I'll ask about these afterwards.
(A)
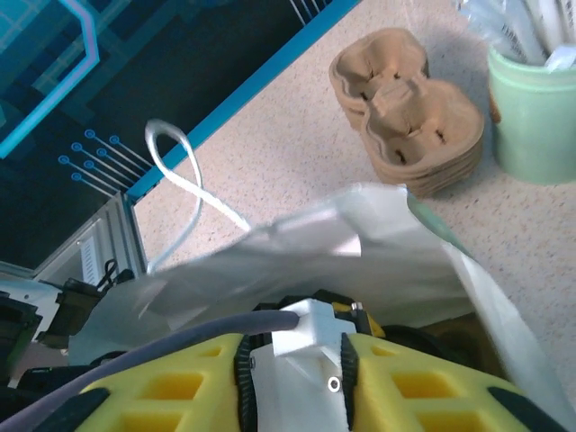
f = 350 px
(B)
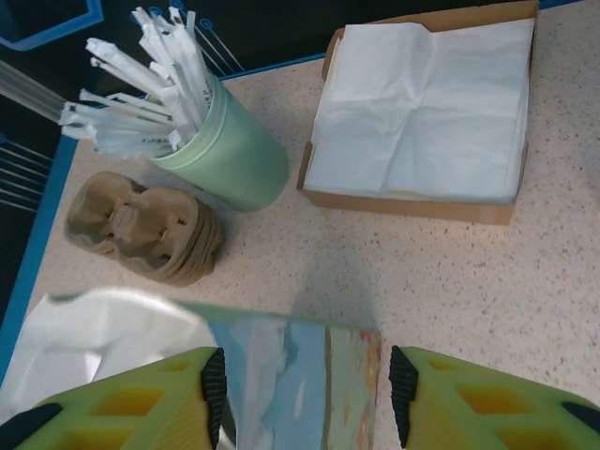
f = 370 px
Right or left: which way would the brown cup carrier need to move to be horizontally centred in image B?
Right.
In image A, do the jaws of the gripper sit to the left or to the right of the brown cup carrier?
Left.
